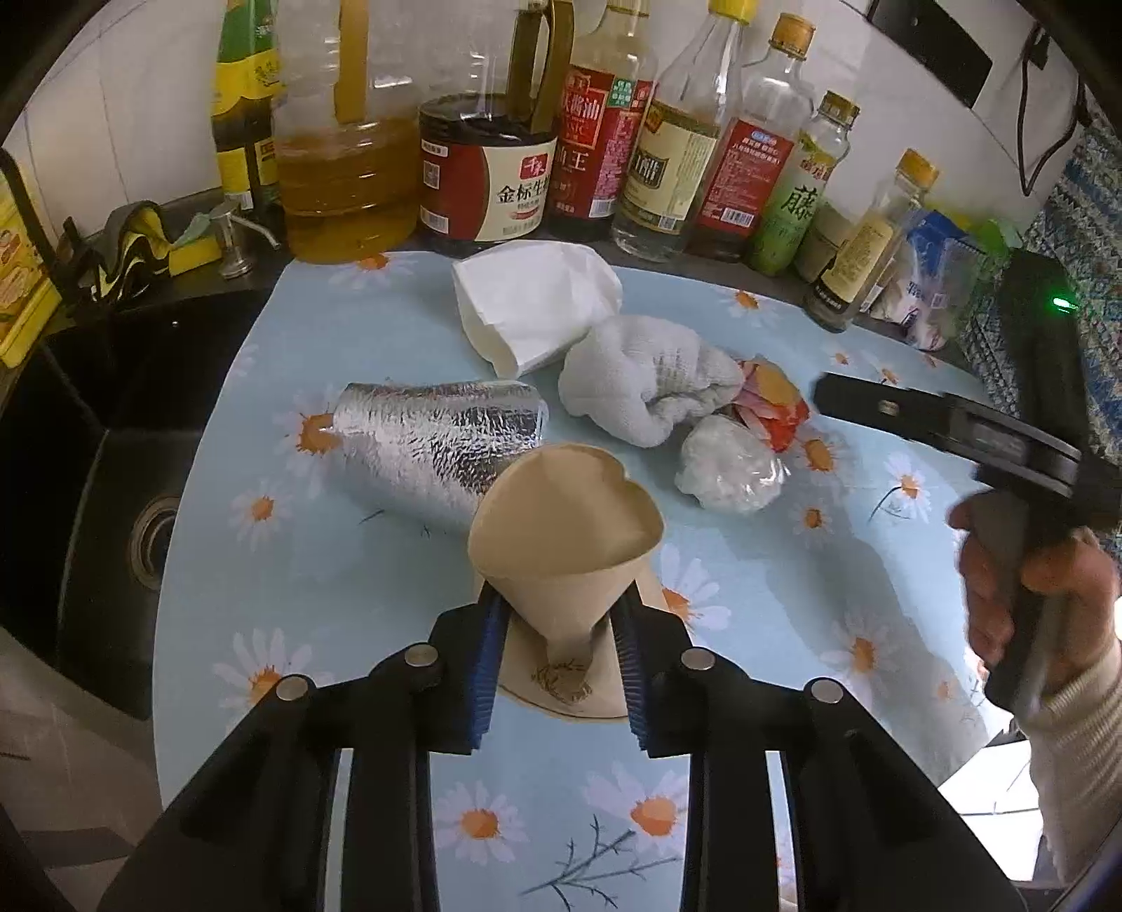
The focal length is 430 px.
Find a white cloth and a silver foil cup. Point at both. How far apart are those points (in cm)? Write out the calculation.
White cloth: pixel (640, 374), depth ≈ 20.1 cm
Silver foil cup: pixel (422, 451), depth ≈ 15.6 cm
Offset in the image plane ≈ 9.7 cm
Depth offset = 20.1 - 15.6 = 4.5 cm
Distance = sqrt(offset in the image plane^2 + depth offset^2) = sqrt(9.7^2 + 4.5^2) = 10.7 cm
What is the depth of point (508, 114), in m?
0.210
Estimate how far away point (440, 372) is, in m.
0.237
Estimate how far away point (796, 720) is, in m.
0.061
